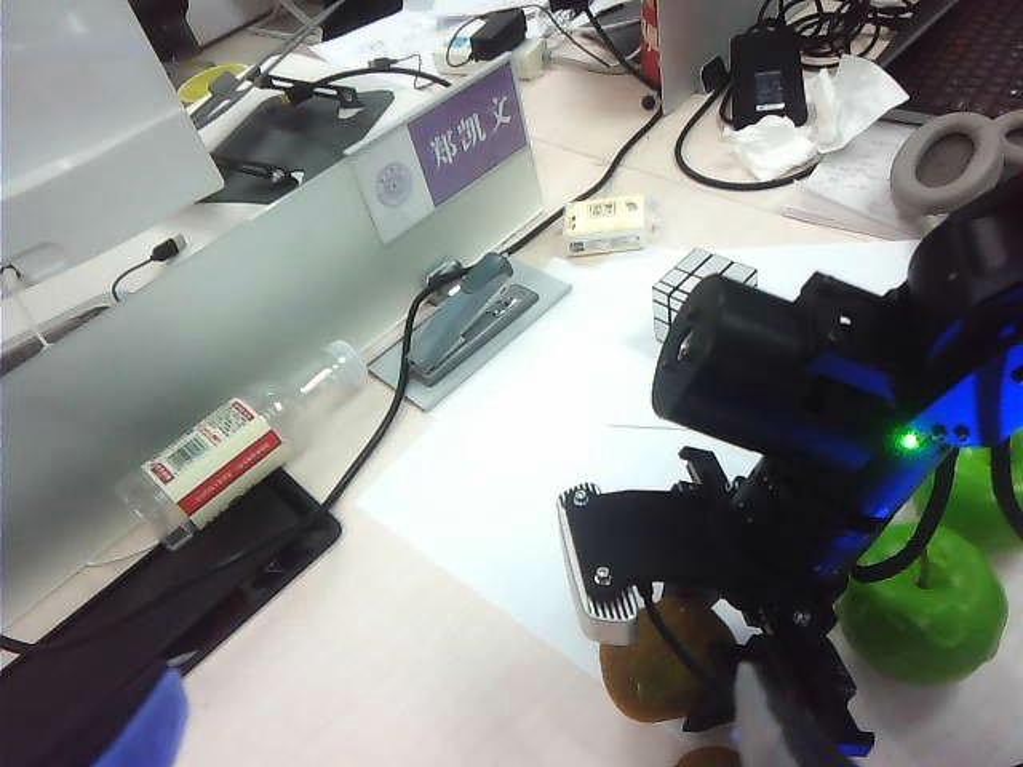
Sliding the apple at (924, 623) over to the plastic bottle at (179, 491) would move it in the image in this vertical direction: up.
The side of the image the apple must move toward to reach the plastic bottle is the left.
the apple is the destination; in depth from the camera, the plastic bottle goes closer
